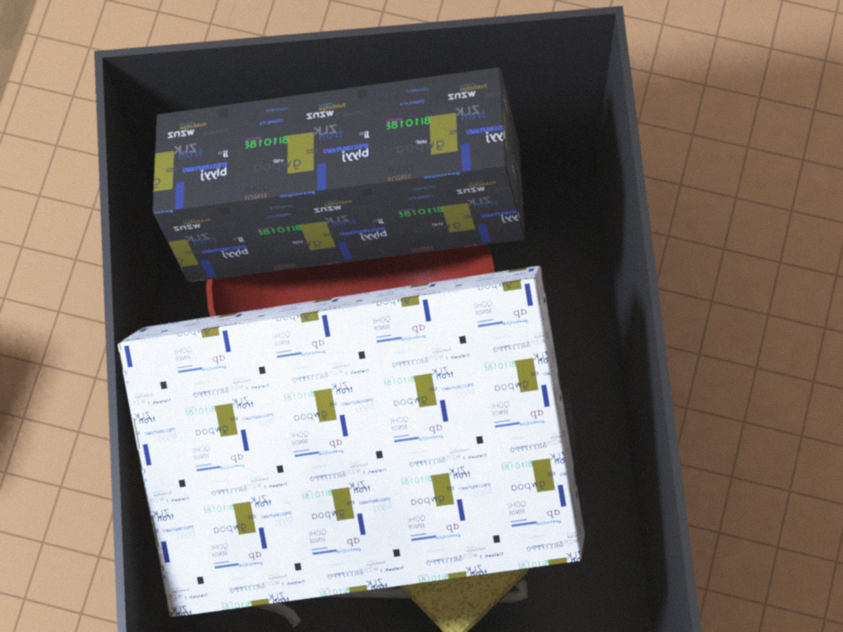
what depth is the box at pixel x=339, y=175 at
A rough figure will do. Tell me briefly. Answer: Roughly 1.2 m.
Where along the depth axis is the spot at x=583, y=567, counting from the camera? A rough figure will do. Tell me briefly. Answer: 1.4 m or so.
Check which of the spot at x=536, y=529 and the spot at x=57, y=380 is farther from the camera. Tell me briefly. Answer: The spot at x=57, y=380 is further away.
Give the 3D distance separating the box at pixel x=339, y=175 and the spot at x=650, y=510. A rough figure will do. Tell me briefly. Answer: Best guess: 0.3 m.
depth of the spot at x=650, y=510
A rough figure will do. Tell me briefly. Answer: Around 1.3 m.
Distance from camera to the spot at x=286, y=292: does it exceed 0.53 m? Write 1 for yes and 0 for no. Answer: 1
